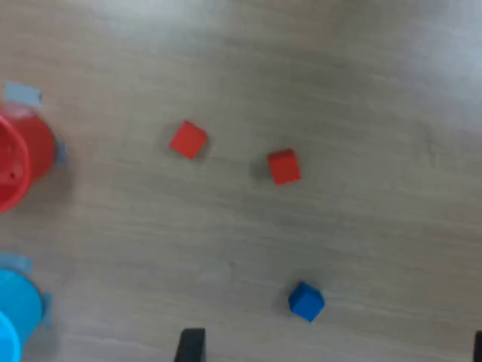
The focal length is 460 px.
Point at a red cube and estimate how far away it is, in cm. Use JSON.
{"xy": [190, 139], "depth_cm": 41.6}
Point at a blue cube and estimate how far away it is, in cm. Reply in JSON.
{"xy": [306, 302], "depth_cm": 46.3}
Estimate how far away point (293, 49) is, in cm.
41.9
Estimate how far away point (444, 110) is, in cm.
43.5
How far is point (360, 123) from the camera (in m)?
0.438
